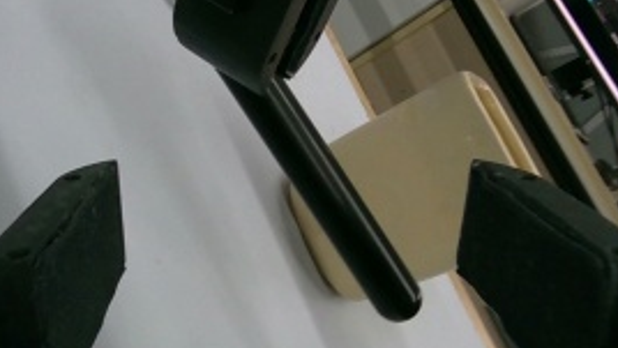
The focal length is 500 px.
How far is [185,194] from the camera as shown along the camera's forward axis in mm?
208

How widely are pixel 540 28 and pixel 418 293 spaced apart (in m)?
2.142

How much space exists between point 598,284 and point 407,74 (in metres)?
1.487

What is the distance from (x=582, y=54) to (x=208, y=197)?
173.0cm

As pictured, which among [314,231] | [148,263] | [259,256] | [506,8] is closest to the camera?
[148,263]

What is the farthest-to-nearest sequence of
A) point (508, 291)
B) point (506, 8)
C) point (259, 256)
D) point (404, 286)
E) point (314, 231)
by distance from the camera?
1. point (506, 8)
2. point (314, 231)
3. point (259, 256)
4. point (404, 286)
5. point (508, 291)

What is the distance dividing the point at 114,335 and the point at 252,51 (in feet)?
0.343

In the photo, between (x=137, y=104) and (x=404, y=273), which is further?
(x=137, y=104)

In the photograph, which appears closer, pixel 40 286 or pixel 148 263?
pixel 40 286

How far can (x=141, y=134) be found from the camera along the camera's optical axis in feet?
0.663

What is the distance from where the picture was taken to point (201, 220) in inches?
8.27

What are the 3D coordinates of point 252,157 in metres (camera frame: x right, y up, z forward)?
(-0.031, 0.009, 0.267)

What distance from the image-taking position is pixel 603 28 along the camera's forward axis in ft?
5.309

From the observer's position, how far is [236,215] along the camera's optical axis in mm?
231

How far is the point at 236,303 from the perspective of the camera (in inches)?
8.03

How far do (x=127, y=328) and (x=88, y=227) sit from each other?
0.307ft

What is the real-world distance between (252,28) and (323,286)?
0.636ft

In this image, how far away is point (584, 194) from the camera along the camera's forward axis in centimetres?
104.9

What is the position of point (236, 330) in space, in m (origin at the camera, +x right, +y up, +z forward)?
(-0.029, -0.062, 0.197)

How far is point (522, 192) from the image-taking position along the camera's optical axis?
87 mm

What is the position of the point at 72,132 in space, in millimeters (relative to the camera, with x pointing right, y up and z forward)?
(-85, 15, 172)

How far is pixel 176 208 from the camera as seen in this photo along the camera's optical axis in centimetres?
19.9
